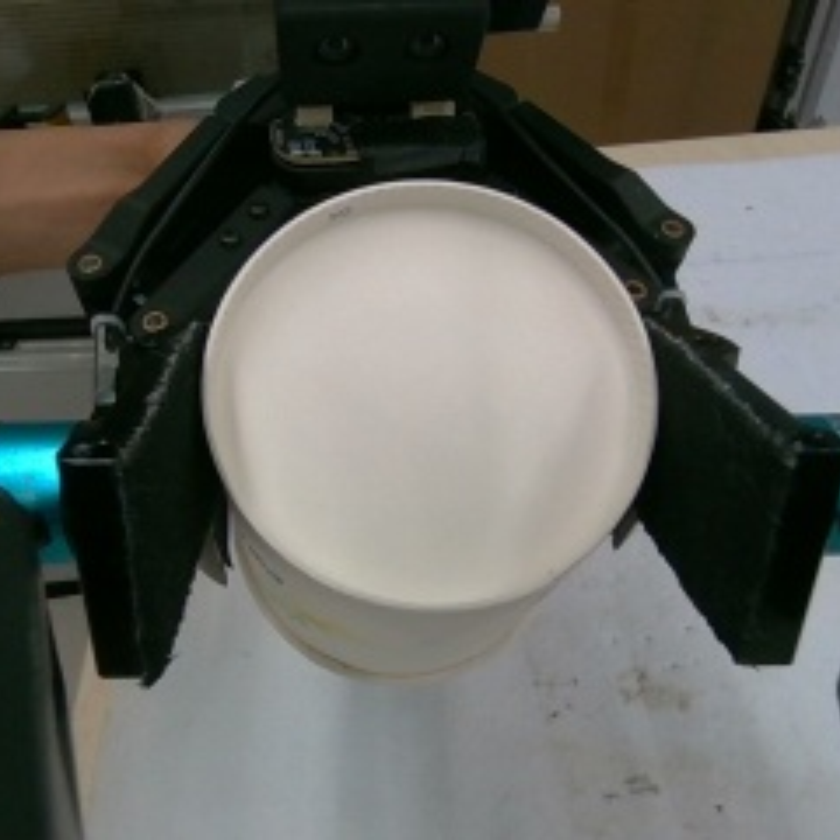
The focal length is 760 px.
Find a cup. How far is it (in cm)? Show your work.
Pixel: (425, 404)
Endpoints: (252, 255), (566, 569)
Span in pixels = sqrt((566 - 252)**2 + (569 - 255)**2) = 444 px
Actual span ~ 5.5 cm
Depth = focal length * actual span / span in pixels = 760 * 5.5 / 444 = 9.4 cm
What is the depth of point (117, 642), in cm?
7.8
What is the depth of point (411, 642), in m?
0.10
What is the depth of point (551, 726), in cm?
23.4
